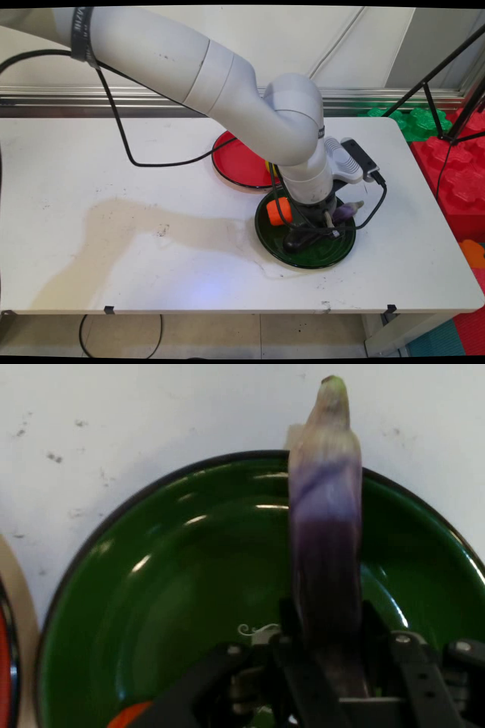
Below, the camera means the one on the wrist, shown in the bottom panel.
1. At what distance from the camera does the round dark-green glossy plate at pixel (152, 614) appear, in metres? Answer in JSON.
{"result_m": 0.246}
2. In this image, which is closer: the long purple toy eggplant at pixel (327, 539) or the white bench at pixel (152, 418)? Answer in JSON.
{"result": "long purple toy eggplant"}
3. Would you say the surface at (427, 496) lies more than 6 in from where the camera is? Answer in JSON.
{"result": true}
